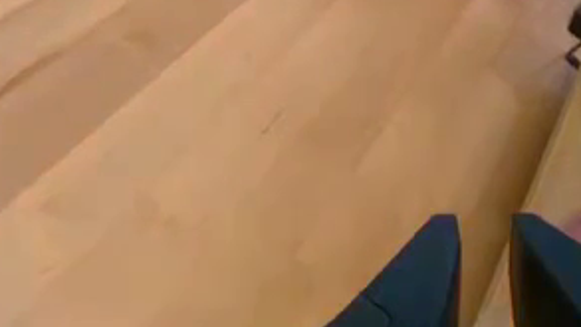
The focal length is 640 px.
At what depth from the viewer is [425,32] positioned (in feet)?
1.812

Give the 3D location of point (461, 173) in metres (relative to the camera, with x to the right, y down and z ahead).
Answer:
(0.137, 0.008, 0.505)

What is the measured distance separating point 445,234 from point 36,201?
0.327m

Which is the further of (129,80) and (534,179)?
(534,179)

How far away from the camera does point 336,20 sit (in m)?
0.515

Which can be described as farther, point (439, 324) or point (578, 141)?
point (578, 141)

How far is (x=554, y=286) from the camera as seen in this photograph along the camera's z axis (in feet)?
0.244

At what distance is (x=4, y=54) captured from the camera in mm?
405

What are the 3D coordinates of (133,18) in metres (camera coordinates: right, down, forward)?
(-0.100, -0.096, 0.446)

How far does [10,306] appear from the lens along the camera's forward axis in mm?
357

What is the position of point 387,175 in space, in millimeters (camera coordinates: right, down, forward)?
(73, 9, 476)

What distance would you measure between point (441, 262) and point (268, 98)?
386 millimetres

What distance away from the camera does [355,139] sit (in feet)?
1.567

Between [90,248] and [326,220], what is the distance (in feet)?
0.477

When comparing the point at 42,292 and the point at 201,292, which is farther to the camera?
the point at 201,292

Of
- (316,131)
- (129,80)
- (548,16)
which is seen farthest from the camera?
(548,16)

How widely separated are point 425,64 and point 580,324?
489 millimetres

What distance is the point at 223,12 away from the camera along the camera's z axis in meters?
0.475

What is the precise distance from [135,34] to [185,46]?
3.2cm

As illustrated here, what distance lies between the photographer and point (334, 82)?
49.0cm

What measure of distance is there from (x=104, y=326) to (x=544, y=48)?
0.473m

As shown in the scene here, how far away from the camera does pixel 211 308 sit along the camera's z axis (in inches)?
15.45

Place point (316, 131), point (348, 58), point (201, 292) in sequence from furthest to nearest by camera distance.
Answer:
1. point (348, 58)
2. point (316, 131)
3. point (201, 292)
